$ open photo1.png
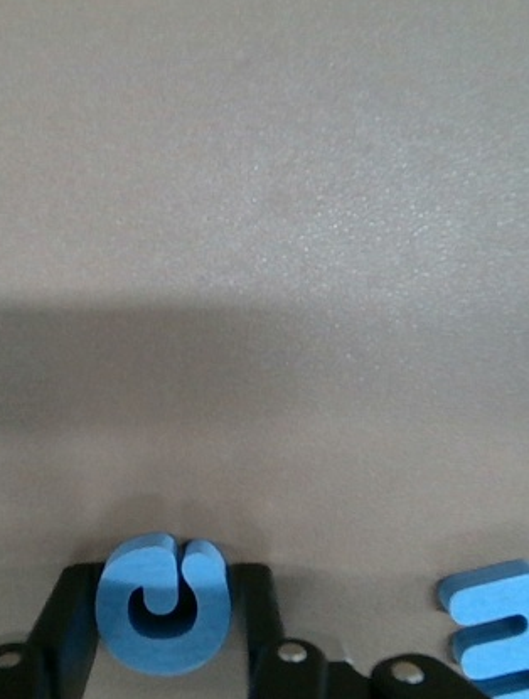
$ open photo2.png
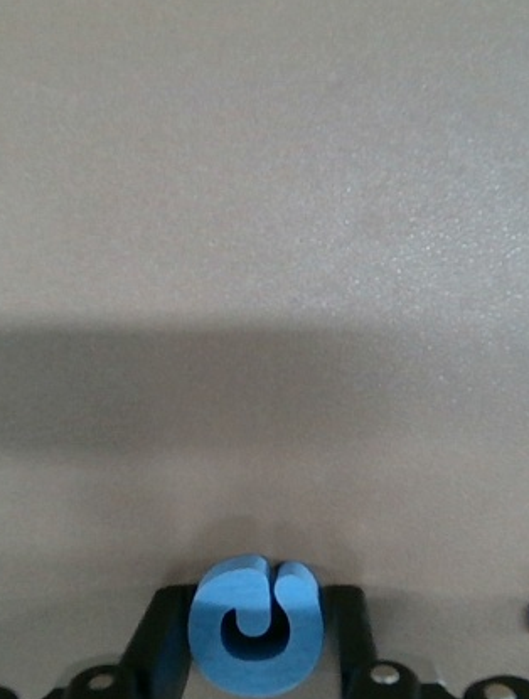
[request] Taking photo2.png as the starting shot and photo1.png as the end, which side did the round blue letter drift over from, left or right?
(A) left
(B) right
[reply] (B) right
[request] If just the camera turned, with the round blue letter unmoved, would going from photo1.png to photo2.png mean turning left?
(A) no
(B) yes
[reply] (B) yes
